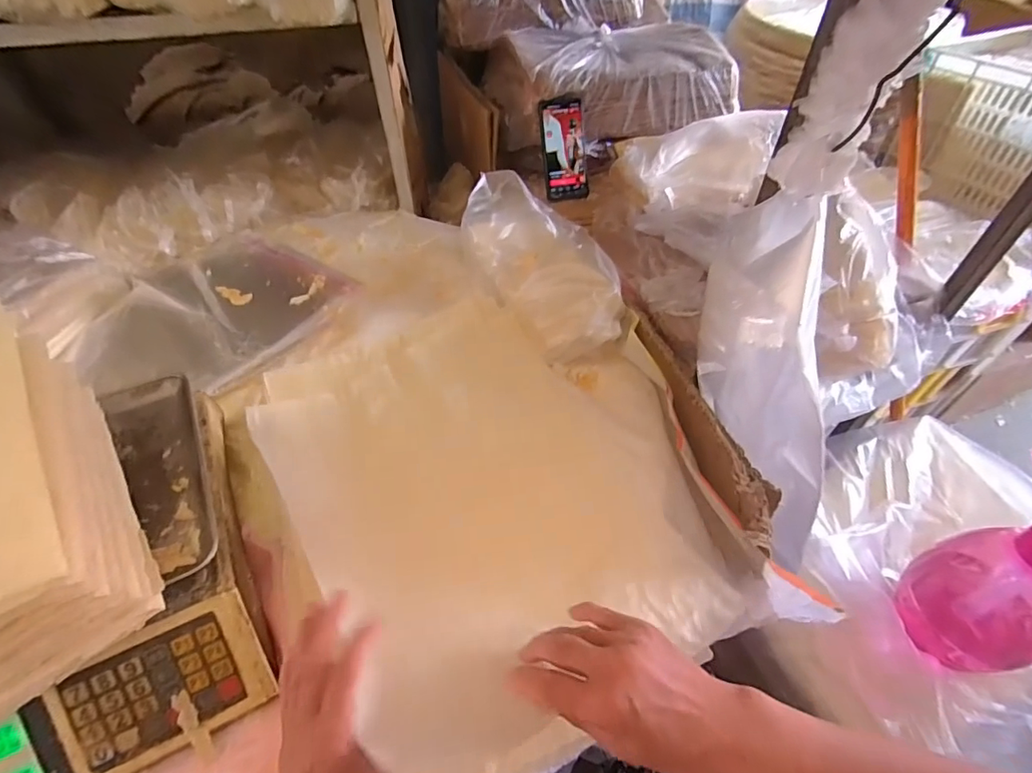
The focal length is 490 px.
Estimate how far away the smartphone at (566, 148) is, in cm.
85.2
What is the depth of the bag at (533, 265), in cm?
67.7
